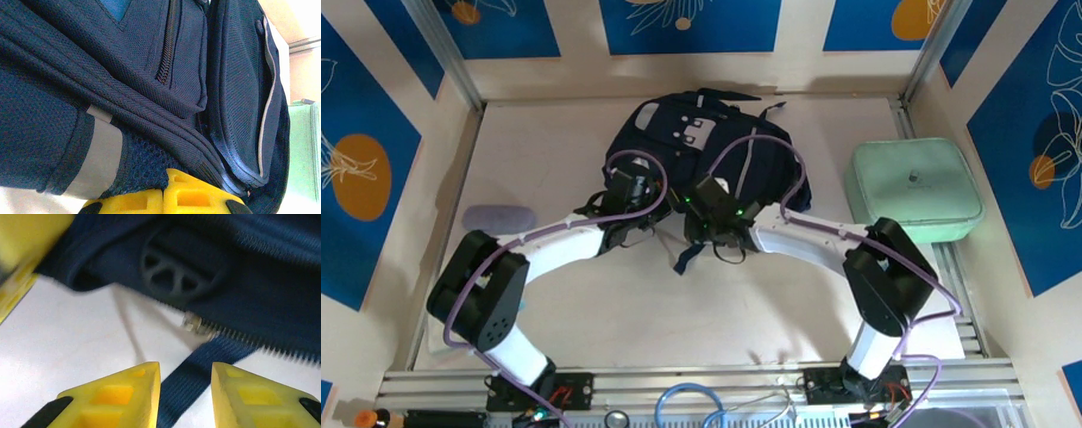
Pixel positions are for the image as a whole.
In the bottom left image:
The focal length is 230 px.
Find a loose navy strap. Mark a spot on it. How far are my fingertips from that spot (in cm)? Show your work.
Where the fingertips would meet: at (186, 373), depth ≈ 9.4 cm
Loose navy strap: at (184, 385), depth ≈ 15.3 cm
Forward = object depth − fingertip depth = 15.3 − 9.4 = 5.9 cm
Right of the fingertips ≈ 0.0 cm
Down from the fingertips ≈ 3.0 cm
Total distance = √(forward² + right² + down²) = √(5.9² + 0.0² + 3.0²) = 6.6 cm
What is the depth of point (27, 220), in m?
0.065
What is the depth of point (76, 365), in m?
0.201
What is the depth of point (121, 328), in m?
0.189
